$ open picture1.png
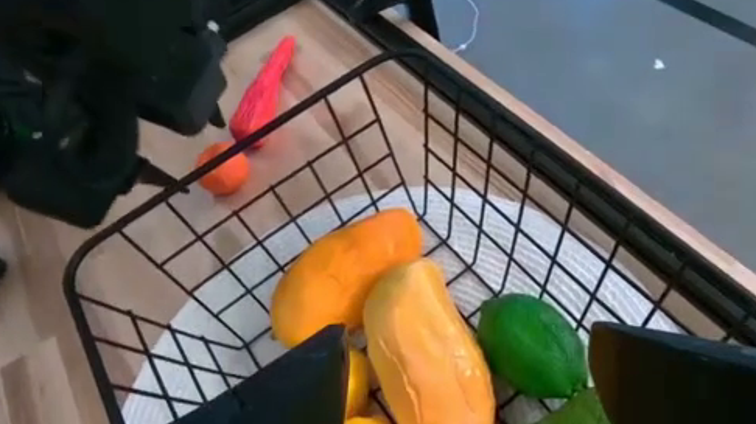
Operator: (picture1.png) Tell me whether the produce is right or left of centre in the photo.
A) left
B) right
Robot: B
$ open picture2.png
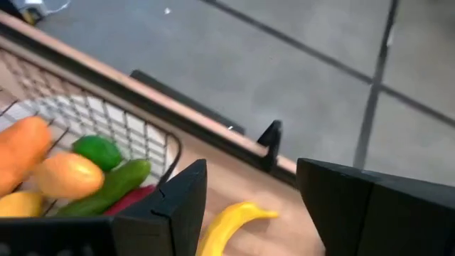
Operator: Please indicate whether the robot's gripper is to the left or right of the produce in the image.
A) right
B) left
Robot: A
